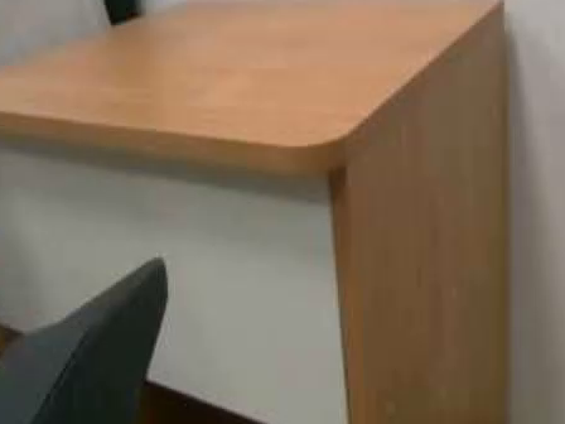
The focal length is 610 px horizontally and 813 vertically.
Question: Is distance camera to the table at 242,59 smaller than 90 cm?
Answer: yes

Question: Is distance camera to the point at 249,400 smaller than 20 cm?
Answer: no

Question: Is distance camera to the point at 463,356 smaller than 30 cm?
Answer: no

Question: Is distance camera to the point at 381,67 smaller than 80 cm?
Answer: yes

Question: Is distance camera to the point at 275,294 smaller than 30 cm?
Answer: no

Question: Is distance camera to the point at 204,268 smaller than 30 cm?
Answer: no

